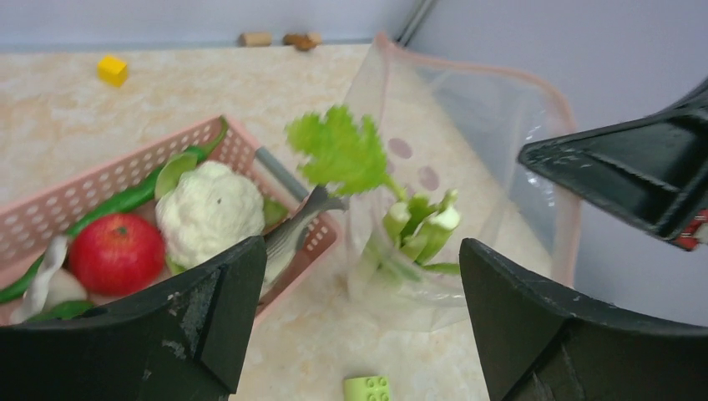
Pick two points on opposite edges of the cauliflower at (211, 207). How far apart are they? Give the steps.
Physical size ≈ 10.9 cm
Edges: (162, 232), (256, 186)
Apparent size = √((256 - 162)² + (232 - 186)²) = 105 px
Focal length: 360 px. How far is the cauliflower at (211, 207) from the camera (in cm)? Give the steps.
Depth = focal length × physical size / apparent size = 360 × 10.9 / 105 = 37.4 cm
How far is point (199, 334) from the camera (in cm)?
9.0
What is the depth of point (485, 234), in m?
0.64
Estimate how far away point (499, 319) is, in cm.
10.5
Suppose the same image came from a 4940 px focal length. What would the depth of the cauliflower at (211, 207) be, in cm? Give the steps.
Depth = focal length × physical size / apparent size = 4940 × 10.9 / 105 = 512.8 cm
